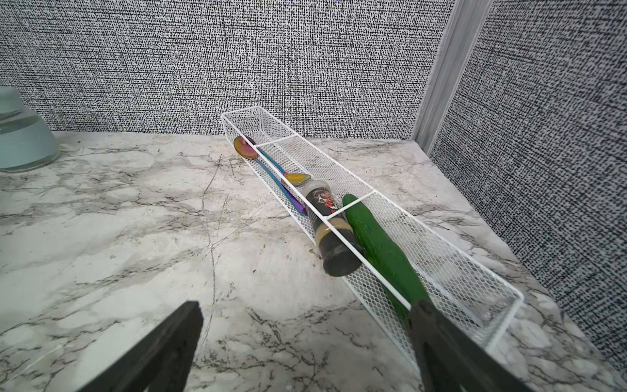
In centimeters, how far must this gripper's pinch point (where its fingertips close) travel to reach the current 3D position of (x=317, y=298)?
12.1

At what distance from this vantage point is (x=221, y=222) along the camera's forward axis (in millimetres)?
276

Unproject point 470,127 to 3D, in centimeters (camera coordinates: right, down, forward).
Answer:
(29.6, -10.5, 39.2)

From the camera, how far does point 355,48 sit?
0.42 m

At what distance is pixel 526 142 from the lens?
11.85 inches

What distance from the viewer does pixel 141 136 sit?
442 millimetres

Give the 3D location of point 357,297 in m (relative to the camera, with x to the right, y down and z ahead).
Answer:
(0.049, 0.095, 0.208)

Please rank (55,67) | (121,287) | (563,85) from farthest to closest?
(55,67) → (563,85) → (121,287)

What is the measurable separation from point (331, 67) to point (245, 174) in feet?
0.86

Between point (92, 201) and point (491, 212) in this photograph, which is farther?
point (491, 212)

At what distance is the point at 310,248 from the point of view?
25.1cm

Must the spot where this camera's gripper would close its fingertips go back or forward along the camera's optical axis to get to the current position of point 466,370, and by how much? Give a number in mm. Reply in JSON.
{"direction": "back", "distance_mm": 30}

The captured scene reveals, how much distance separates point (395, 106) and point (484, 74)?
0.15 m

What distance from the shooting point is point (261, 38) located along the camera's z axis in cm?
40.4

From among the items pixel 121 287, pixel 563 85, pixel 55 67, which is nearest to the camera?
pixel 121 287

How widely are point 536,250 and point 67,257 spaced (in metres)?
0.56

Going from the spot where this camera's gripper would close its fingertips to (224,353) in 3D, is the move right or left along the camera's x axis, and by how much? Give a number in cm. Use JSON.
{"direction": "left", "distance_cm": 6.4}

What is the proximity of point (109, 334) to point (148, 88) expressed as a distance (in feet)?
1.41

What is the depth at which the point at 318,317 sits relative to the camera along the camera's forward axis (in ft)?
0.64

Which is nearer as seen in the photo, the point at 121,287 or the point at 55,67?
the point at 121,287

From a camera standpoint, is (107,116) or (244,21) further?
(107,116)

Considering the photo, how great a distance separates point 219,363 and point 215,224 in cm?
14.3

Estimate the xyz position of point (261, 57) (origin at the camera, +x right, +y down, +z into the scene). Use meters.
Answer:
(-0.083, -0.238, 0.420)

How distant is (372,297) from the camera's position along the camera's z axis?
0.21m

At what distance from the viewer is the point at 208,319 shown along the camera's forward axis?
0.19m

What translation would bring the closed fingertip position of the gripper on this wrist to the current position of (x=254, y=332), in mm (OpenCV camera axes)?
(-43, 60, 88)

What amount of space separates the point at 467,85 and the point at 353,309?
0.43 metres
